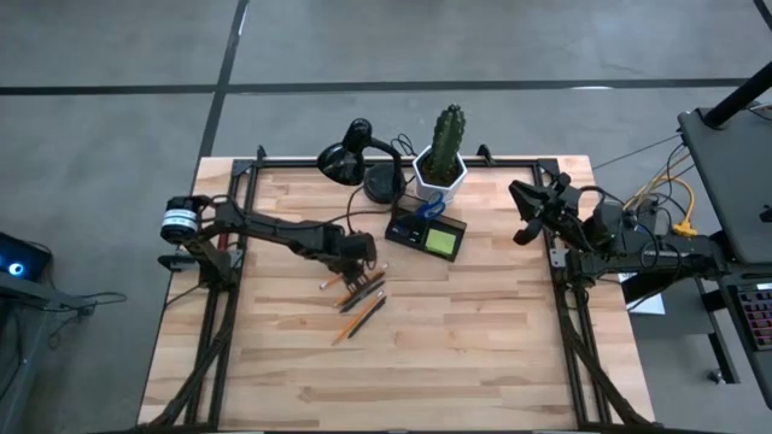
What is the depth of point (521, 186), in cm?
79.8
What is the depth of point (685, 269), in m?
0.84
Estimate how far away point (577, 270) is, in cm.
90.1
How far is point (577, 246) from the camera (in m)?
0.77
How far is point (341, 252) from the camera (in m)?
0.83
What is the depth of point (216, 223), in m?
0.68
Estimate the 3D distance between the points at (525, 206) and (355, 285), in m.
0.42
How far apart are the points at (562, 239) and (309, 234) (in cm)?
51.4
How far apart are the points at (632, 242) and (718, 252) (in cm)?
22.0
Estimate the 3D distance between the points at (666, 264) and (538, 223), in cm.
35.9
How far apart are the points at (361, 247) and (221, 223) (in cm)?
28.2
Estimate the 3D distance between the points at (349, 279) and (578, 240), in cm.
51.4
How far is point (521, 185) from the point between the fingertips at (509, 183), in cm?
2.4
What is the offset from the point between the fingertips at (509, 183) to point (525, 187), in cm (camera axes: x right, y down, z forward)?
3.0, 0.8, -0.9
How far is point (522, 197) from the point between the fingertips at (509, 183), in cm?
4.2
